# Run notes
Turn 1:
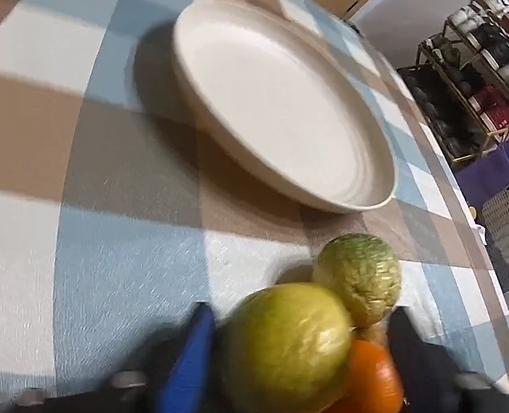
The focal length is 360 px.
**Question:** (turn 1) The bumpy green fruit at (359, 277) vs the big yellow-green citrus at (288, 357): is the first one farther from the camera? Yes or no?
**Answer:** yes

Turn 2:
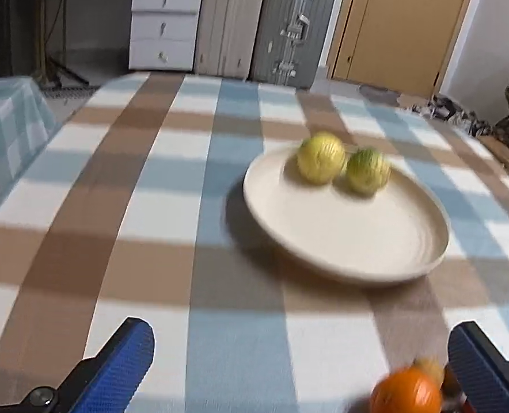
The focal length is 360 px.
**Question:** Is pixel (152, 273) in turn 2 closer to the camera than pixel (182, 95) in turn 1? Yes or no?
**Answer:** no

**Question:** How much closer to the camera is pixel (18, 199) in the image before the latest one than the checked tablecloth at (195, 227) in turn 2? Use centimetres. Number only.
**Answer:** 18.1

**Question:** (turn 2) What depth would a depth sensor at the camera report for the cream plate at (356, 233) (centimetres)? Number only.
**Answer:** 31.7

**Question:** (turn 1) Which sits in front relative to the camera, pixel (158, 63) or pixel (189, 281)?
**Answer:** pixel (189, 281)

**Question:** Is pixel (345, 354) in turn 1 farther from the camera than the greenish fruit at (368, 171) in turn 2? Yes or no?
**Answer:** no

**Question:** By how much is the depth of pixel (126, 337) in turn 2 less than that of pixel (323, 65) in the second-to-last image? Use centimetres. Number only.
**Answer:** 20.6

